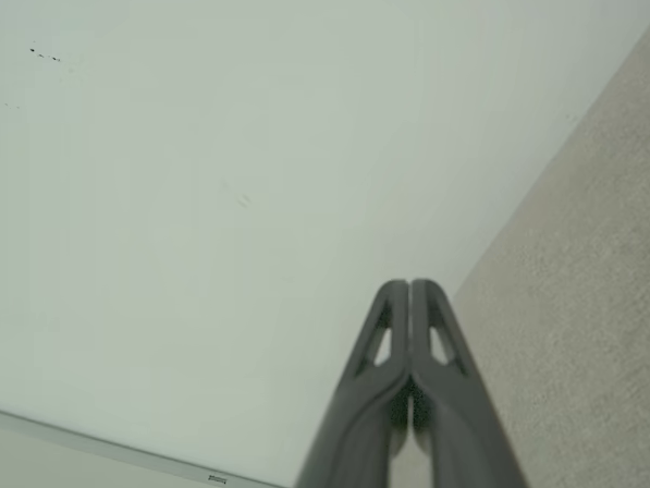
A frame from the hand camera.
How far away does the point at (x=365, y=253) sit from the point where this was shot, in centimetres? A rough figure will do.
72 cm
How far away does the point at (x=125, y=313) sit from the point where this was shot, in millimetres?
869 mm
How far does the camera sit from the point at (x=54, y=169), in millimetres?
721 mm
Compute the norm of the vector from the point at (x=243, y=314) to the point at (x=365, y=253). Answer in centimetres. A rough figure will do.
23 cm
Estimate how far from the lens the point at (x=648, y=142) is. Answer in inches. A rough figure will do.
11 in
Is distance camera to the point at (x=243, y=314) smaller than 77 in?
yes
